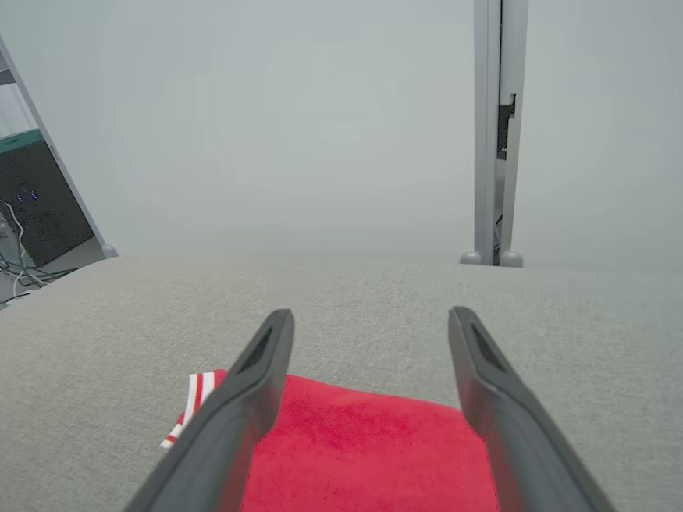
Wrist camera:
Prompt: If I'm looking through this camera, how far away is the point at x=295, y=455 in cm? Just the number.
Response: 23.9

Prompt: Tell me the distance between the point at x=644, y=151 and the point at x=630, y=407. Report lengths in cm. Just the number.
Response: 34.1

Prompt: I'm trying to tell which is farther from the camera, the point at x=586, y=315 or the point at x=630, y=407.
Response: point at x=586, y=315

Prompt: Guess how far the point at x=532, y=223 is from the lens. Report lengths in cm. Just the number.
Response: 50.5

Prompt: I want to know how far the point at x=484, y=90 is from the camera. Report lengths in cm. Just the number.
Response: 44.9

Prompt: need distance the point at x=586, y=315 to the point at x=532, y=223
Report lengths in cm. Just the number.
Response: 23.3

